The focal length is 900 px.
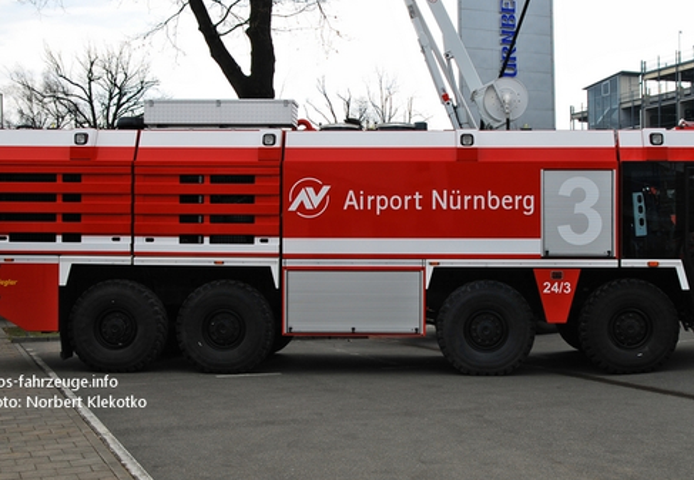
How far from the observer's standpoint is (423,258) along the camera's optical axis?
11.3 m

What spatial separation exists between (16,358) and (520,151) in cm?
798

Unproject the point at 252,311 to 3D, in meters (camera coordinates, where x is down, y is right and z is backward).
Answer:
(0.90, -1.18, -11.45)

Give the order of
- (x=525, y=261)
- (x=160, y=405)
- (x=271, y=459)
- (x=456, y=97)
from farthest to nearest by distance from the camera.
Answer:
(x=456, y=97) > (x=525, y=261) > (x=160, y=405) > (x=271, y=459)

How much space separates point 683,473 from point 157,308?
7183mm

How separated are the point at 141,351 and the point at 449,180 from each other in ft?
14.7

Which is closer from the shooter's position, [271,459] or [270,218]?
[271,459]

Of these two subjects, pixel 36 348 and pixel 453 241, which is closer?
pixel 453 241

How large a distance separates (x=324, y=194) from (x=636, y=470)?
5.91m

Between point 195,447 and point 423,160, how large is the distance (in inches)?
207

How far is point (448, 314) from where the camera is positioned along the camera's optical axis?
11.2 metres

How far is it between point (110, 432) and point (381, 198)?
471cm

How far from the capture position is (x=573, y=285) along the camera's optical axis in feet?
36.7

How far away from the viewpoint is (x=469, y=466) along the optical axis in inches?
263

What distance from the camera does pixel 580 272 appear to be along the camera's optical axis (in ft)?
36.9

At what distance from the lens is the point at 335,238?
11384 millimetres

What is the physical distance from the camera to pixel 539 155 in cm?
1126

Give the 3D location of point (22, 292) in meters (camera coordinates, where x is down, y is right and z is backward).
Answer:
(0.67, -4.14, -11.71)

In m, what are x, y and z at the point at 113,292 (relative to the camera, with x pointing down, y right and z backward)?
(0.67, -2.97, -11.64)

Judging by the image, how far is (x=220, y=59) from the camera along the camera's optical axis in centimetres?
1898

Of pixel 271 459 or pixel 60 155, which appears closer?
pixel 271 459

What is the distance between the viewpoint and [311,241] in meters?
11.4

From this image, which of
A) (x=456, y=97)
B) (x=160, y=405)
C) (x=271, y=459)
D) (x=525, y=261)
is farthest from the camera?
(x=456, y=97)
